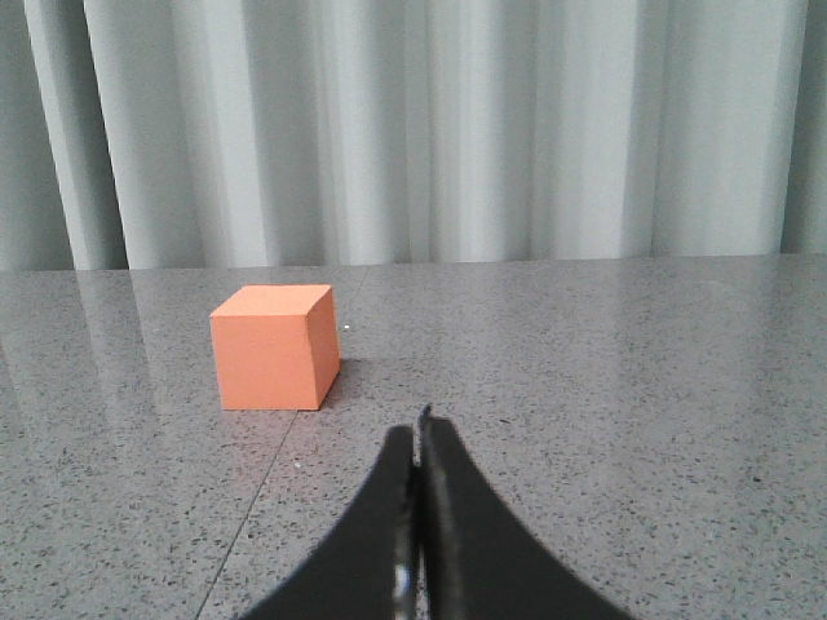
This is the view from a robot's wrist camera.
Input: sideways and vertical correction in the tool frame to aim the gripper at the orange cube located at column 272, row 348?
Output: 87 millimeters to the left, then 92 millimeters down
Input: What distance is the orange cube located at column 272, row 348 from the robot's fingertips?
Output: 277 millimeters
